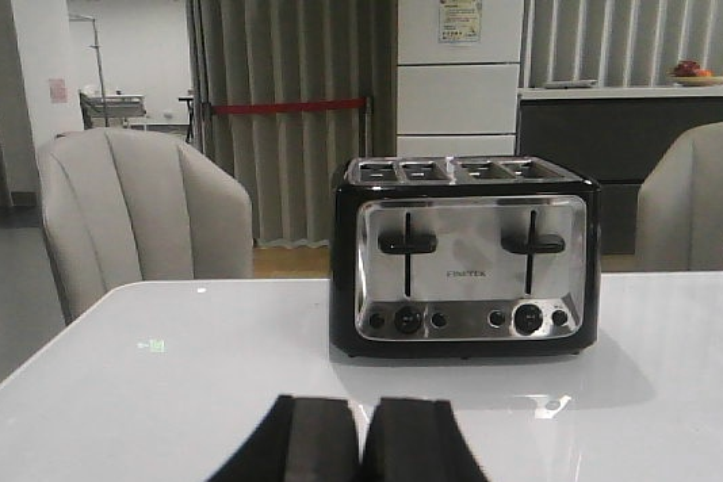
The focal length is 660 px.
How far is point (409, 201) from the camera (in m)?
0.605
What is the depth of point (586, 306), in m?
0.641
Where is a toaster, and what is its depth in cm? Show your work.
Pixel: (466, 256)
Edges: (331, 256), (599, 256)
Size in pixels = 599 − 331 = 268 px
True size ≈ 25.5 cm
Depth = focal length × true size / size in pixels = 660 × 25.5 / 268 = 62.8 cm
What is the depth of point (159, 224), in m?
1.624
